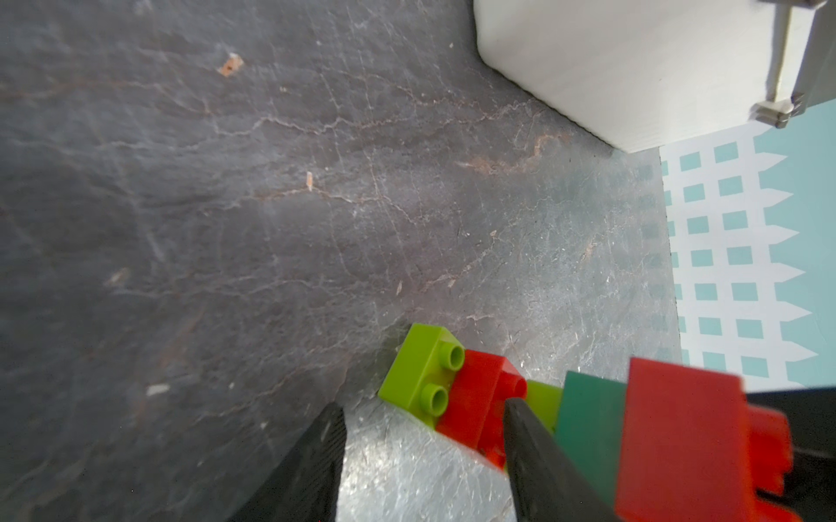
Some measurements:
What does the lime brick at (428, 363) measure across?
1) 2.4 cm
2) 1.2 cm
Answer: 1
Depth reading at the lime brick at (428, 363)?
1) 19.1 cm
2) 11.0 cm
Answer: 2
